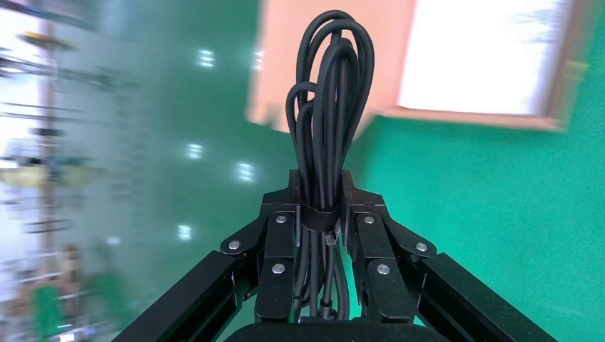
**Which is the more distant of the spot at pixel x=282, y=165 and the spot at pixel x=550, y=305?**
the spot at pixel x=282, y=165

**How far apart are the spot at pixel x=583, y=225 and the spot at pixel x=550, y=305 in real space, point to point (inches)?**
about 3.4 inches

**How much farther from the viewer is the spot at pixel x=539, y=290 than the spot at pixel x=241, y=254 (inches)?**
about 8.0 inches

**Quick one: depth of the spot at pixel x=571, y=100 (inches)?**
about 11.1 inches

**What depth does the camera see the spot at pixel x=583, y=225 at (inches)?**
about 11.1 inches

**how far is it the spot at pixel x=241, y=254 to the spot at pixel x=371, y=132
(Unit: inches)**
about 13.7 inches

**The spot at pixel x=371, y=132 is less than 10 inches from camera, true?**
no

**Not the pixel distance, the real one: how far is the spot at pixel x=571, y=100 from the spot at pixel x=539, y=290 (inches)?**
about 7.3 inches

